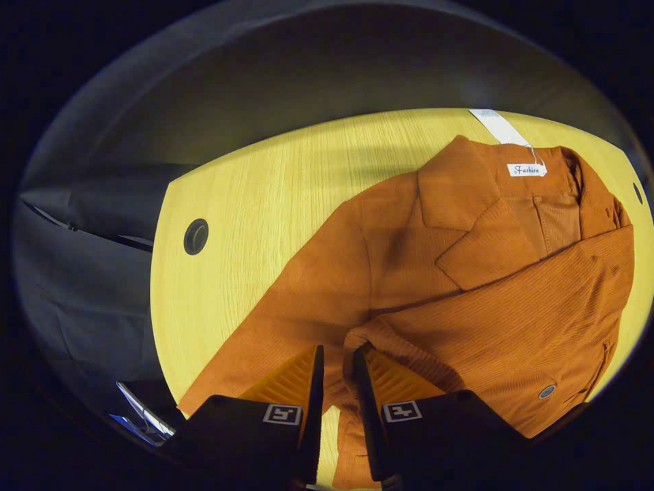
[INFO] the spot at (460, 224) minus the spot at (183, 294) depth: -96 mm.
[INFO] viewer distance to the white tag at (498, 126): 173 mm.
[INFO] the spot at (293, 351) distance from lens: 181 mm.
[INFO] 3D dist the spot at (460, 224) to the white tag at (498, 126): 188 mm.
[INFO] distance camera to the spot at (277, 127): 245 mm.
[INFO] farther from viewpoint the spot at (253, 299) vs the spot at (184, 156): The spot at (184, 156).
